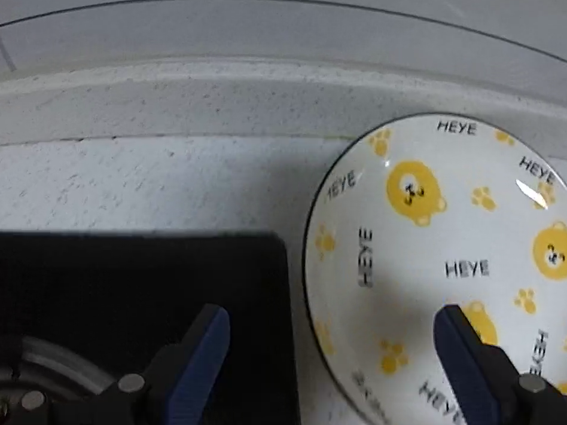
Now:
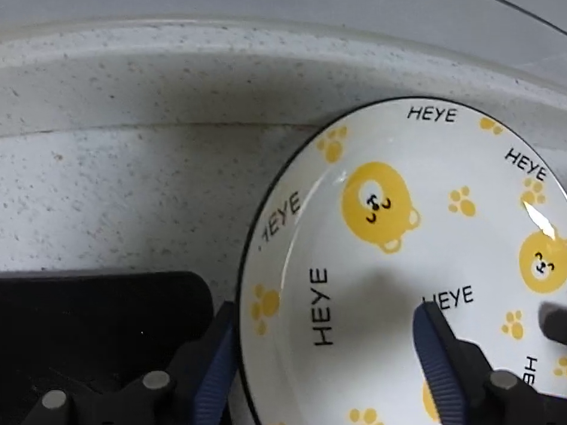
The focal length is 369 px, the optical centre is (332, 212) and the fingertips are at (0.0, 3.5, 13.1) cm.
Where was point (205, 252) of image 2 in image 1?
[282, 222]
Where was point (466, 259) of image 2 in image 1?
[485, 241]
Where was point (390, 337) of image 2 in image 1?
[417, 291]
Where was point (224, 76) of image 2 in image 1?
[299, 98]
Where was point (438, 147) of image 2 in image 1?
[462, 153]
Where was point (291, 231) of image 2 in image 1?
[347, 198]
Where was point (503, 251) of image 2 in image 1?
[517, 239]
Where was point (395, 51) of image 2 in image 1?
[418, 79]
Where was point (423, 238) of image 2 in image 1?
[449, 219]
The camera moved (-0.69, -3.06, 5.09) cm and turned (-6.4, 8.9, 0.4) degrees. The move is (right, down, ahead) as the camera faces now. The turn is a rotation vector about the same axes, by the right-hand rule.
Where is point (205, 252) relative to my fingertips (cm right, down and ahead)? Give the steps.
In image 1: (282, 222)
Lens distortion: small
With the camera's turn undone = (282, 222) rotated by (6.4, -8.9, -0.4) degrees = (221, 181)
Parallax in y = 181 - 252 = -71 px
Pixels from centre = 181 - 212 = -31 px
Depth = (focal length * move down - pixels from centre * move ahead) / parallax = (369 * (-3.06) - (-31) * 5.09) / (-71) = (-1129.14 - (-157.79)) / (-71) = -971.35 / (-71) = 13.7 cm
Right of the camera ~ -4.9 cm
Down from the camera ~ 1.5 cm
From the fingertips = (right, down, depth) - fingertips = (-4.9, 1.5, 13.7) - (0.0, 3.5, 13.1) = (-4.9, -2.0, 0.6) cm
Between the fingers? maybe
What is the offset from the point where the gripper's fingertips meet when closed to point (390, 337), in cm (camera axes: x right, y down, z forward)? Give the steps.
In image 1: (417, 291)
Lens distortion: small
With the camera's turn undone = (417, 291) rotated by (6.4, -8.9, -0.4) degrees = (358, 247)
Parallax in y = 247 - 337 = -90 px
Pixels from centre = 247 - 212 = 35 px
Depth = (focal length * move down - pixels from centre * move ahead) / parallax = (369 * (-3.06) - 35 * 5.09) / (-90) = (-1129.14 - 178.15) / (-90) = -1307.29 / (-90) = 14.5 cm
Right of the camera ~ 2.4 cm
Down from the camera ~ 5.2 cm
From the fingertips = (right, down, depth) - fingertips = (2.4, 5.2, 14.5) - (0.0, 3.5, 13.1) = (2.4, 1.7, 1.4) cm
Between the fingers? no
